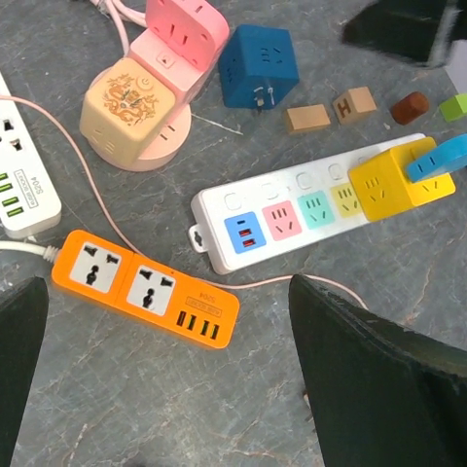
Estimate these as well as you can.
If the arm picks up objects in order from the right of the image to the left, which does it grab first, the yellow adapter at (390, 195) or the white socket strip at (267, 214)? the yellow adapter
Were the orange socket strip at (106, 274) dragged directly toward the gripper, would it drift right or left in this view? right
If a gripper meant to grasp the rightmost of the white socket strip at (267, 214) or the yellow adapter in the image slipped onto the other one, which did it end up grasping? the white socket strip
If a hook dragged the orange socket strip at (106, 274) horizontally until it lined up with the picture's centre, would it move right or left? right
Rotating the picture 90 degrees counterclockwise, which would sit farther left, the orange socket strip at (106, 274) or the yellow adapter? the yellow adapter
